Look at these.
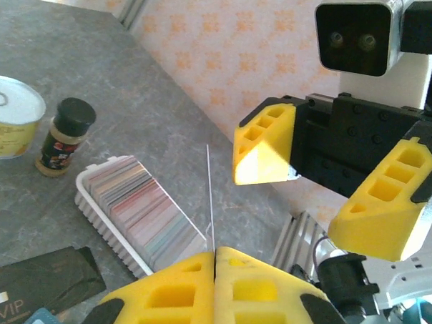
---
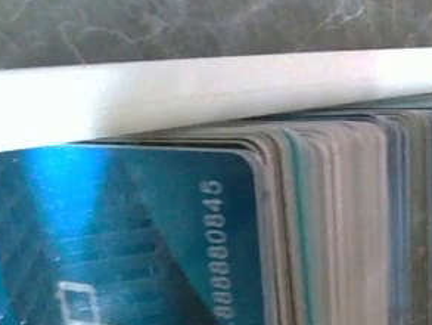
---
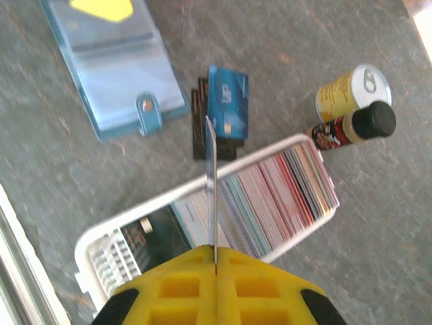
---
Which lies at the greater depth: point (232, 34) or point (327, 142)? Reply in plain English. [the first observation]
Out of point (232, 34) and point (327, 142), the one further from the camera is point (232, 34).
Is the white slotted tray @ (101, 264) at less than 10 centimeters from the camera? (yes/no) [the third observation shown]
No
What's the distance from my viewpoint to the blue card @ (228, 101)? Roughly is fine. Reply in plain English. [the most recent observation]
In camera coordinates, the blue card @ (228, 101) has a depth of 32 centimeters.
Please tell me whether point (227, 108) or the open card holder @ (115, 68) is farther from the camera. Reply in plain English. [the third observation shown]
Measured from the camera, the farther of point (227, 108) and the open card holder @ (115, 68) is point (227, 108).
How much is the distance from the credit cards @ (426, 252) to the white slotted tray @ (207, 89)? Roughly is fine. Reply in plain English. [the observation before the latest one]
Taking depth into account, the credit cards @ (426, 252) and the white slotted tray @ (207, 89) are 5 centimeters apart.
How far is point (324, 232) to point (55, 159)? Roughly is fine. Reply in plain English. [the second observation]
The real-world distance between point (324, 232) and point (55, 159) is approximately 4 centimeters.
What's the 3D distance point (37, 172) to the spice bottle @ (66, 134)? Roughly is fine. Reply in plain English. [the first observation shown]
The estimated distance from the spice bottle @ (66, 134) to point (37, 172) is 8 centimeters.
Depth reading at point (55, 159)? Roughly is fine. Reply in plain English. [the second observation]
Point (55, 159) lies at roughly 8 centimeters from the camera.
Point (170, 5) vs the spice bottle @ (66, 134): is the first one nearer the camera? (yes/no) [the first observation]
No
